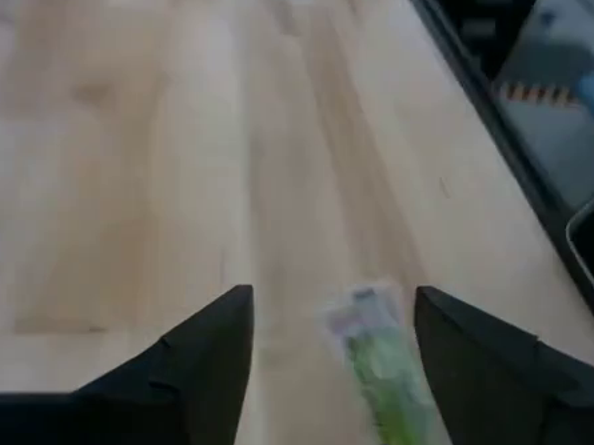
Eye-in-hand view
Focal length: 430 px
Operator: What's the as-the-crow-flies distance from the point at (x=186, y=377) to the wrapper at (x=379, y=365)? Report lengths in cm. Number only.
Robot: 11.0
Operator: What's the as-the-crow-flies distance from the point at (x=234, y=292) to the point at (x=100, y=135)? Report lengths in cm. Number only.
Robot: 15.8
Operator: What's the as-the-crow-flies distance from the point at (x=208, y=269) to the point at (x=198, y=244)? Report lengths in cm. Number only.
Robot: 1.4
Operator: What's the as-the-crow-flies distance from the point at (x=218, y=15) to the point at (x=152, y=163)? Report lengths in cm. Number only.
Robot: 14.7
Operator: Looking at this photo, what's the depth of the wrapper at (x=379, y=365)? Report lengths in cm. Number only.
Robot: 15.7
